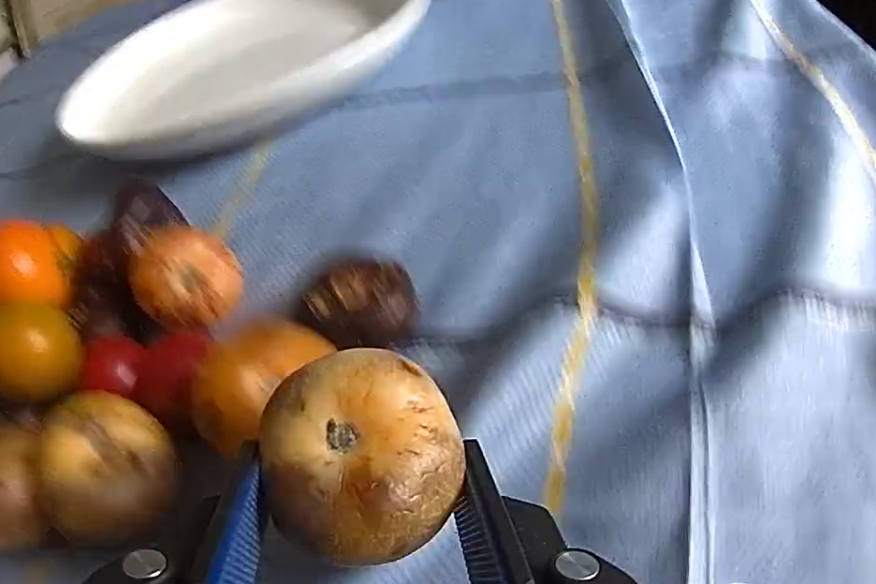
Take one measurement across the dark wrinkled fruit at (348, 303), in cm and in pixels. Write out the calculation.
Actual size ~ 3.7 cm
Edges: (299, 303), (416, 303)
Apparent size = 416 - 299 = 117 px
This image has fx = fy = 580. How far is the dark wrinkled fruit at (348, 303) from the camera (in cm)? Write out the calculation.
Distance from the camera = focal length * actual size / apparent size = 580 * 3.7 / 117 = 18.3 cm
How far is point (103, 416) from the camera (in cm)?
15.1
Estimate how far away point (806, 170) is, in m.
0.179
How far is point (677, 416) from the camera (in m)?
0.139
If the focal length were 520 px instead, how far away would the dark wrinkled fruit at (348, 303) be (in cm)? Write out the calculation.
Distance from the camera = focal length * actual size / apparent size = 520 * 3.7 / 117 = 16.4 cm
